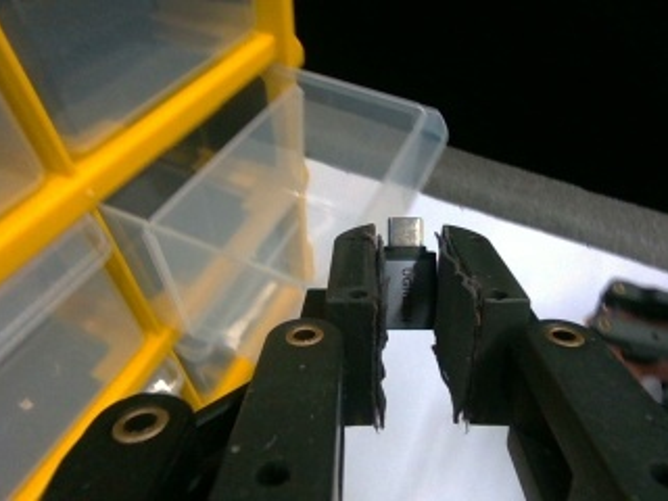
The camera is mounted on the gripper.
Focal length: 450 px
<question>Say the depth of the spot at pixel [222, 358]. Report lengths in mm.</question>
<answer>About 295 mm</answer>
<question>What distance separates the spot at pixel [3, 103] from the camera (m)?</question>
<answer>About 0.129 m</answer>
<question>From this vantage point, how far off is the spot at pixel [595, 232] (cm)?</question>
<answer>About 115.1 cm</answer>
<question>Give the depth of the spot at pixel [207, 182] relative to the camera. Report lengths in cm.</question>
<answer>About 19.0 cm</answer>
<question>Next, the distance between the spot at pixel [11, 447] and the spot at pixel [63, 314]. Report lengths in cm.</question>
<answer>About 5.0 cm</answer>
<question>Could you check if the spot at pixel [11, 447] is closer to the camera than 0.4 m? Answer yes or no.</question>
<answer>Yes</answer>
